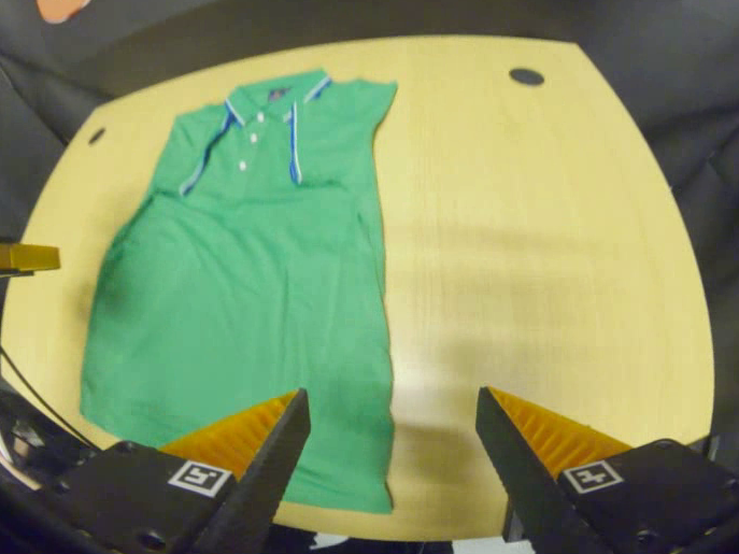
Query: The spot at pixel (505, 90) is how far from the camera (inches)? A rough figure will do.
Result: 15
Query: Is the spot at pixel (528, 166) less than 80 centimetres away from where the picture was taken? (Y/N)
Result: Y.
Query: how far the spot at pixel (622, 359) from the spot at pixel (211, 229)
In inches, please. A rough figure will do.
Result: 17
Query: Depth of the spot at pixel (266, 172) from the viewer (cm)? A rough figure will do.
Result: 37
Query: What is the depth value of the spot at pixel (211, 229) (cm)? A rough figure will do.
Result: 34
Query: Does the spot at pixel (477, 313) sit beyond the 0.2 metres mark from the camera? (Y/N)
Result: Y.
